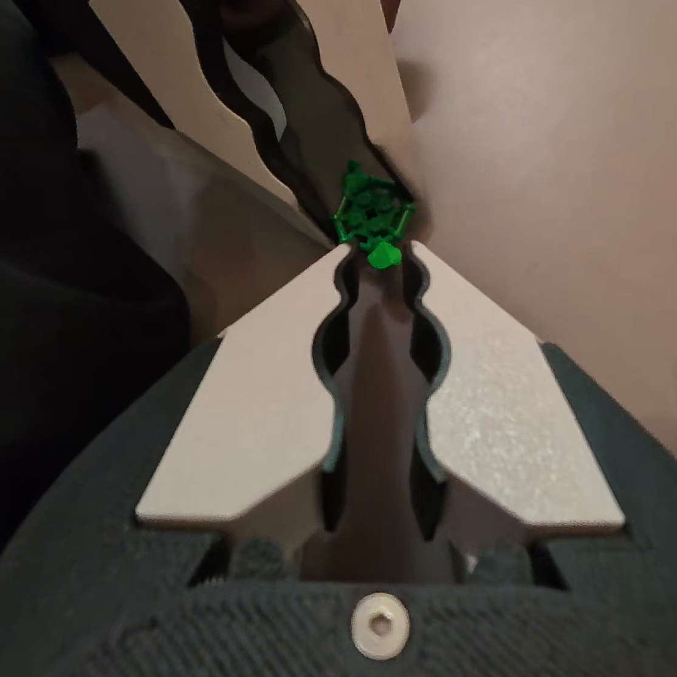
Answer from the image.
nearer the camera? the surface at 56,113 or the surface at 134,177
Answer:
The surface at 56,113.
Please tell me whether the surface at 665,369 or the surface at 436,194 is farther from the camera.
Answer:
The surface at 436,194.
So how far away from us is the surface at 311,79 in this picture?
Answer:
19.9 cm.
